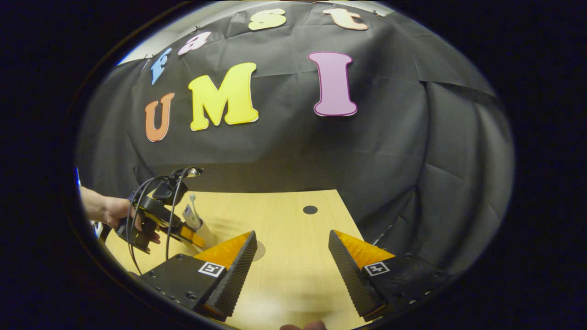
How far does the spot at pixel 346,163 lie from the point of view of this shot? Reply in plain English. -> 0.567 m from the camera.
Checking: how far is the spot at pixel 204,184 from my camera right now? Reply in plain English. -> I'd estimate 0.612 m.
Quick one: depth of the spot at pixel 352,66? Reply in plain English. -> Depth: 0.398 m.
